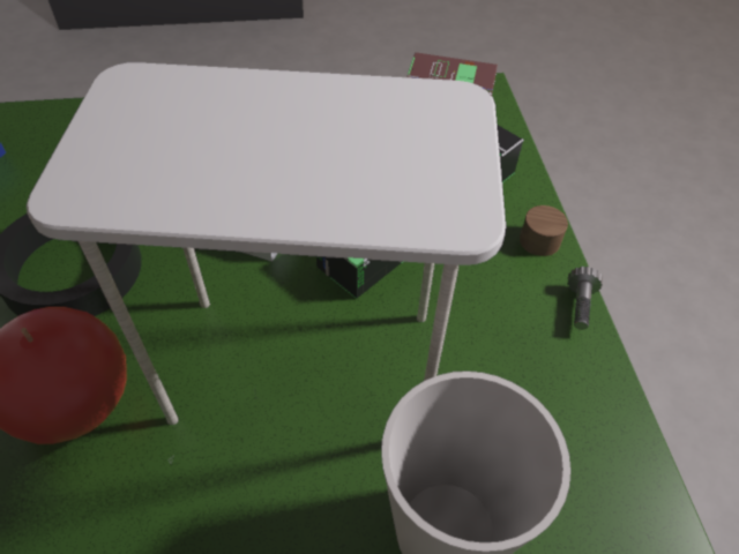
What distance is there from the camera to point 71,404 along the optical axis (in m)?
0.351

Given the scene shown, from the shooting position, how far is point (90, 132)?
11.26 inches

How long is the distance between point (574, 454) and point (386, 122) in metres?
0.236

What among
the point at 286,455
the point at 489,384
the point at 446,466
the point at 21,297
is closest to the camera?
the point at 489,384

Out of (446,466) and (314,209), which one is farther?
(446,466)

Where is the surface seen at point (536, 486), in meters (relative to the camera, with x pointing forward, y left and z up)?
(0.306, -0.079, -0.099)

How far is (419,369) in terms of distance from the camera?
0.430 meters

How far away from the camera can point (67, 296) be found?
17.01 inches

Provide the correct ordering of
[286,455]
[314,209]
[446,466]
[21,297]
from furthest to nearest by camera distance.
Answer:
[21,297]
[286,455]
[446,466]
[314,209]

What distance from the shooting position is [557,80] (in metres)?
2.174

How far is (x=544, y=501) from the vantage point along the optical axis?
0.948ft

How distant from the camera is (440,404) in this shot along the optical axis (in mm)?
317

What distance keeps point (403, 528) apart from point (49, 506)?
21.2 centimetres

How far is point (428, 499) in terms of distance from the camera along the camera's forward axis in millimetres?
372

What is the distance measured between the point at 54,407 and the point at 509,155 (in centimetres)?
37.0

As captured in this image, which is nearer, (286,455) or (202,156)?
(202,156)

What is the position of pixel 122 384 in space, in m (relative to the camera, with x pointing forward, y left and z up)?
(0.383, 0.145, -0.064)

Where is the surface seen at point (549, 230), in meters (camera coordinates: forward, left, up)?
(0.479, -0.132, 0.034)

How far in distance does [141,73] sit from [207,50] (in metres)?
2.095

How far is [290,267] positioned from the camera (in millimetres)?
482

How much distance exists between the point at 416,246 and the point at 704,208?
181.9 centimetres

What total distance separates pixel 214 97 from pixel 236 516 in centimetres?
22.9
